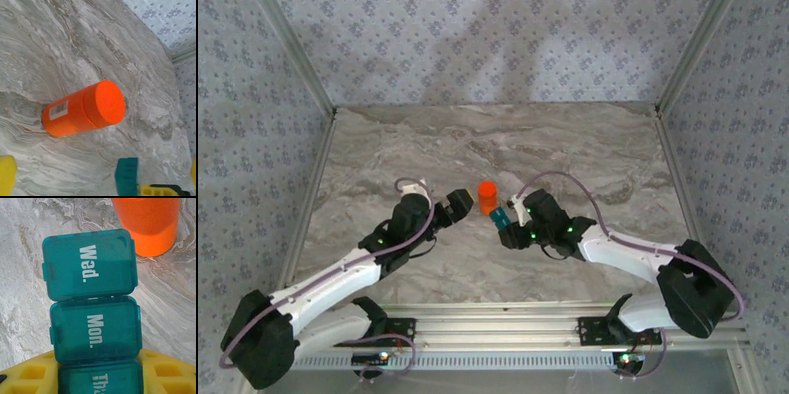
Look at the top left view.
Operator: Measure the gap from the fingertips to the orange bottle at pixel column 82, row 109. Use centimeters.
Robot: approximately 10.4 centimeters
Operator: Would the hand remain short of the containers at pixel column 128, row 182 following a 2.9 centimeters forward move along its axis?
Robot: yes
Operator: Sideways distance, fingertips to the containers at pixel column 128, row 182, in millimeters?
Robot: 24 millimeters right
